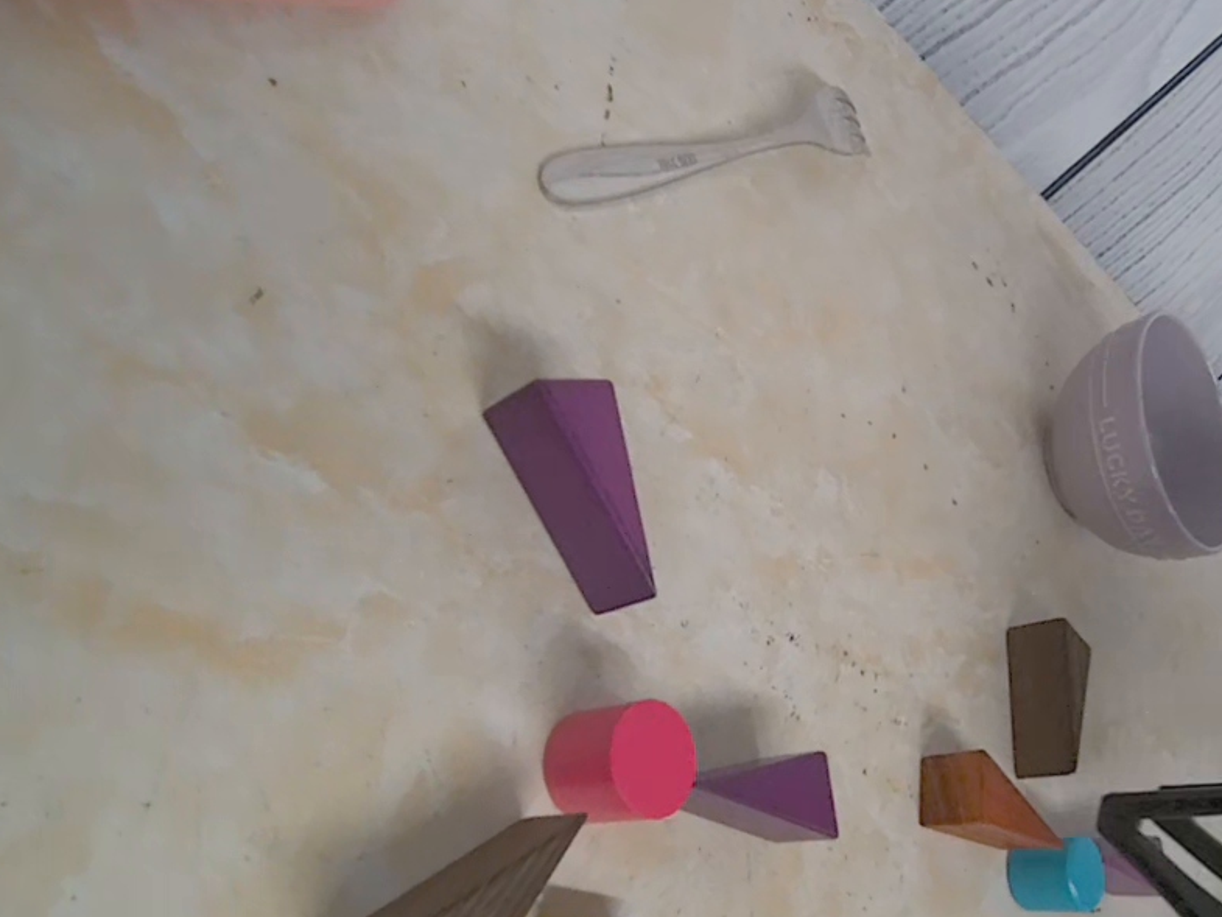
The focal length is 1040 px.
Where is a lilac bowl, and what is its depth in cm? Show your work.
Location: (1143, 438)
Endpoints: (1132, 321), (1146, 555)
Apparent size = √((1146 - 1132)² + (555 - 321)²) = 234 px
Actual size ≈ 10.4 cm
Distance from the camera = focal length × actual size / apparent size = 1040 × 10.4 / 234 = 46.2 cm
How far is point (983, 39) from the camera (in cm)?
52.7
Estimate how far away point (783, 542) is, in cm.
37.9
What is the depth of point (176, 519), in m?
0.23
